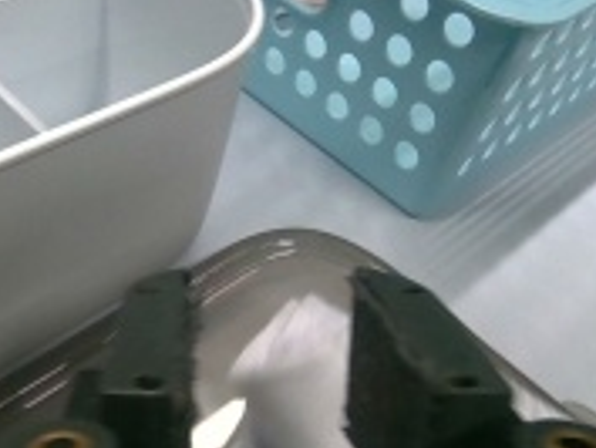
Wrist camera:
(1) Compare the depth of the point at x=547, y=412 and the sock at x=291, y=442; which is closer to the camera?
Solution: Closer: the sock at x=291, y=442
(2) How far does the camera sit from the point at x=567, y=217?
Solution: Close to 28.0 cm.
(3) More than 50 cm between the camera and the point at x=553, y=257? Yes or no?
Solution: no
